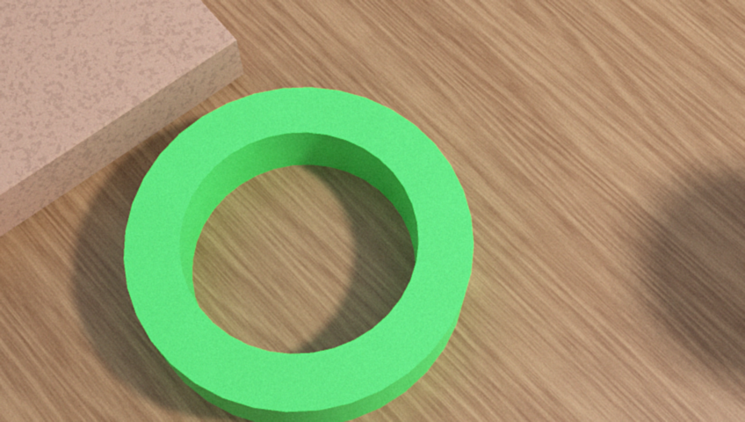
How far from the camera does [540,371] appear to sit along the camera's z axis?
0.311m

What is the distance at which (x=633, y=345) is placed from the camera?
12.41 inches

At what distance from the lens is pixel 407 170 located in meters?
0.314

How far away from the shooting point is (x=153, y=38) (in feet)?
1.099

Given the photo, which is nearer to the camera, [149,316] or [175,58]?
[149,316]

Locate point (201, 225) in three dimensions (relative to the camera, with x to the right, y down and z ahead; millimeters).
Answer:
(-59, 5, 330)

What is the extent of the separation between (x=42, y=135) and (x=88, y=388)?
85 mm

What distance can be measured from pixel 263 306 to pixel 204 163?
0.051 m

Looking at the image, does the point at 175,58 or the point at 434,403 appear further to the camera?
the point at 175,58

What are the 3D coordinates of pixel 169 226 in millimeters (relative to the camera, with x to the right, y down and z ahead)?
(-65, 5, 306)

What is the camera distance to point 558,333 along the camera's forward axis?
1.039 ft

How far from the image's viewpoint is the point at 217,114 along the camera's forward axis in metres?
0.322

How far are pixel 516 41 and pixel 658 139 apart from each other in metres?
0.064

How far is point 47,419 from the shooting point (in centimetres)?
30.4

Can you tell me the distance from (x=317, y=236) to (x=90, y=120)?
86 millimetres

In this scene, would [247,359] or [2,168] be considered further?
[2,168]

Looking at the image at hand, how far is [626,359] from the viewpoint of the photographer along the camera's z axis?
313 mm

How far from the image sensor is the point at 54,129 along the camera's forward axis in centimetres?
32.0

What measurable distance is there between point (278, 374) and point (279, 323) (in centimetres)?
3.4

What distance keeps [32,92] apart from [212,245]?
0.263 ft

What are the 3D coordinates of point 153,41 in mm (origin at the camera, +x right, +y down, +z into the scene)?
(-77, -59, 334)
